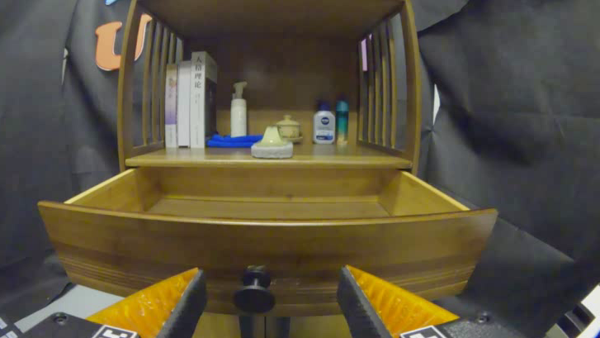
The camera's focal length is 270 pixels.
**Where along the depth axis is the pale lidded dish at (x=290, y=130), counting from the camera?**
70 cm.

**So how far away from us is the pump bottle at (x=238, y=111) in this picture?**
70 cm.

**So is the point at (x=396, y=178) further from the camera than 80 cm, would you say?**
No.

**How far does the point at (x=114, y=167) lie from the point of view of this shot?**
99 cm.

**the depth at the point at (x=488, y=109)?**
68 cm.

